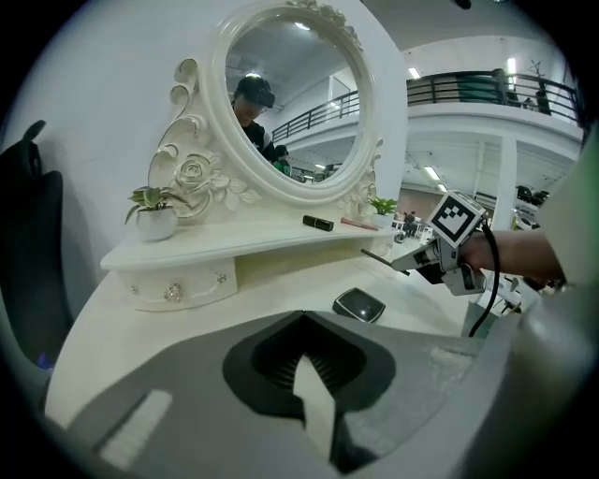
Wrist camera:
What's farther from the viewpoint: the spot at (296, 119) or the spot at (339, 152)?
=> the spot at (296, 119)
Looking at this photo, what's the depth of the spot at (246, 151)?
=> about 0.227 m
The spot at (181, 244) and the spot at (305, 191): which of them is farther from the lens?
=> the spot at (305, 191)
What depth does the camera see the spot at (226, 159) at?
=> about 0.224 m
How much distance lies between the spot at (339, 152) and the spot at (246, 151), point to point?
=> about 4.225 m
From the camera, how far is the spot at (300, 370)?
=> about 0.118 m
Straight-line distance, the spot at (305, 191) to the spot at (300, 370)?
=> about 0.330 m
